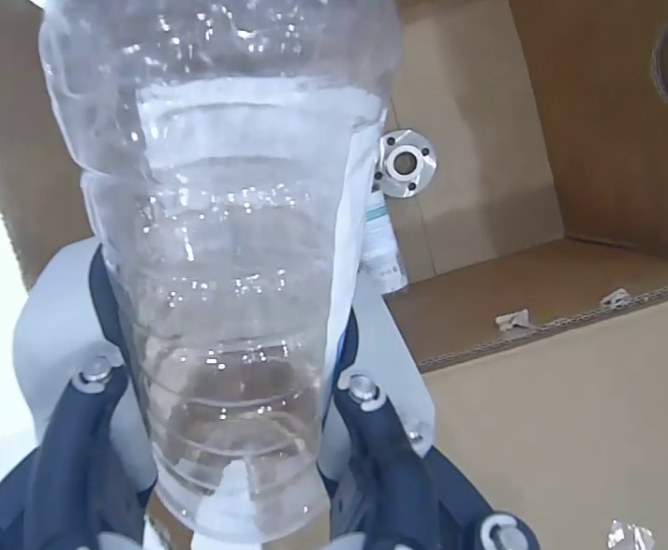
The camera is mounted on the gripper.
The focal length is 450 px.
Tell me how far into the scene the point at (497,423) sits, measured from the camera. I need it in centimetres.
24.4 cm from the camera.
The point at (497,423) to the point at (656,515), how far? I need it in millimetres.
The distance is about 98 mm.
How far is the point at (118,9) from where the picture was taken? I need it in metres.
Close to 0.068 m.
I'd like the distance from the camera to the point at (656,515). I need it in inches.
I'd estimate 10.0 in.
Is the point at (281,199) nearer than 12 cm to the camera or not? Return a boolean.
True
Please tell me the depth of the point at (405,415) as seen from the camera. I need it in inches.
It's about 3.8 in away.
